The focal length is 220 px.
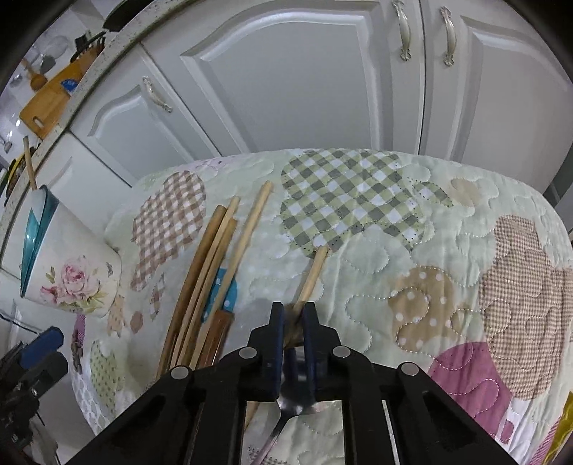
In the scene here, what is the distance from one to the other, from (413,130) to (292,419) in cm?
45.2

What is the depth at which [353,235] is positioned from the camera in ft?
0.44

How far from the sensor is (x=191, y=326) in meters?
0.14

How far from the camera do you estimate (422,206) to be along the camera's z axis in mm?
127

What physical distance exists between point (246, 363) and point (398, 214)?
4.84 inches

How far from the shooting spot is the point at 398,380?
0.06 metres

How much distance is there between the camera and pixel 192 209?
195mm

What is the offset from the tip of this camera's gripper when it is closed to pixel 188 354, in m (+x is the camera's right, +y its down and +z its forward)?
(-0.072, 0.035, 0.003)

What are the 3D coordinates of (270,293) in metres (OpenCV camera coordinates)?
(-0.011, 0.025, 0.137)

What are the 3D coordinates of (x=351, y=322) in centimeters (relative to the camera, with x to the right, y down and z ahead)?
(3.5, 3.9, 11.5)

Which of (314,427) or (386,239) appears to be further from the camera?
(386,239)

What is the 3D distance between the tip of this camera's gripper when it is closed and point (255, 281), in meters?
0.03

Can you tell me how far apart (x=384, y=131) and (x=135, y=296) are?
0.46 meters

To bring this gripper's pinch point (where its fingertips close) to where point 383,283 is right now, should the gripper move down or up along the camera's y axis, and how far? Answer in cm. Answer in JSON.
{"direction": "up", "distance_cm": 1.9}

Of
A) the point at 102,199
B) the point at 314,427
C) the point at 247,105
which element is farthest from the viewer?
the point at 102,199

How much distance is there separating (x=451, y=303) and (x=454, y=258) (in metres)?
0.03

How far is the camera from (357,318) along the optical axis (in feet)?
0.38

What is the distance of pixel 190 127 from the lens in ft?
1.29

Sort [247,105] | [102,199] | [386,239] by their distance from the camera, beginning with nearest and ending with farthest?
1. [386,239]
2. [247,105]
3. [102,199]

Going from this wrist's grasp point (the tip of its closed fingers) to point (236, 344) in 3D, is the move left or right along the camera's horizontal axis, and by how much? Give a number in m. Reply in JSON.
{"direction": "left", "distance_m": 0.034}

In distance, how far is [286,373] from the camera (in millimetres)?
101

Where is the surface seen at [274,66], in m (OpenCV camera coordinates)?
(-0.023, -0.297, 0.256)

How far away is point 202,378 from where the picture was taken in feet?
0.22

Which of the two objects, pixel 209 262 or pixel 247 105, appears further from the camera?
pixel 247 105

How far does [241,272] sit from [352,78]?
0.34 m

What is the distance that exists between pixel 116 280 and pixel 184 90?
0.36 metres

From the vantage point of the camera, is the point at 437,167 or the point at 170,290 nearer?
the point at 437,167
